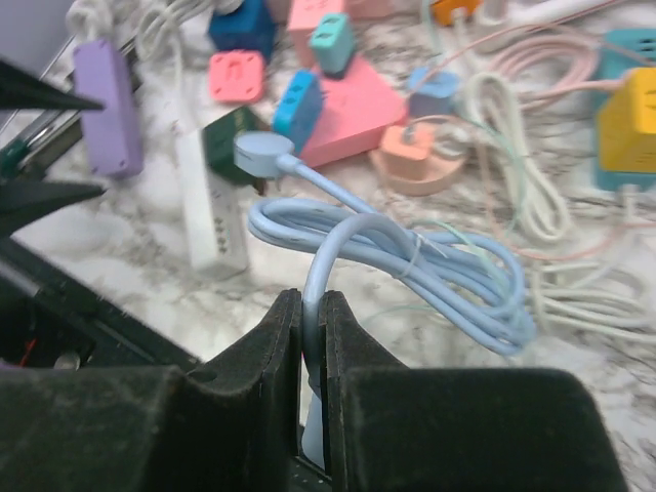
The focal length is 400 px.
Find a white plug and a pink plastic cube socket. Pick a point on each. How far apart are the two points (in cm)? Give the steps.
White plug: pixel (212, 220), depth: about 38.8 cm
Pink plastic cube socket: pixel (236, 71), depth: about 47.2 cm
Difference in the image plane: about 18.2 cm
Depth difference = 47.2 - 38.8 = 8.4 cm
Total distance = sqrt(difference in the image plane^2 + depth difference^2) = sqrt(18.2^2 + 8.4^2) = 20.0 cm
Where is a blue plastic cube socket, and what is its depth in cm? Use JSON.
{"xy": [301, 103], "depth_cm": 33.9}
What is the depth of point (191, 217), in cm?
39.8
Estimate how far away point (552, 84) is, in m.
0.417
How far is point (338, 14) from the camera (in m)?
0.372
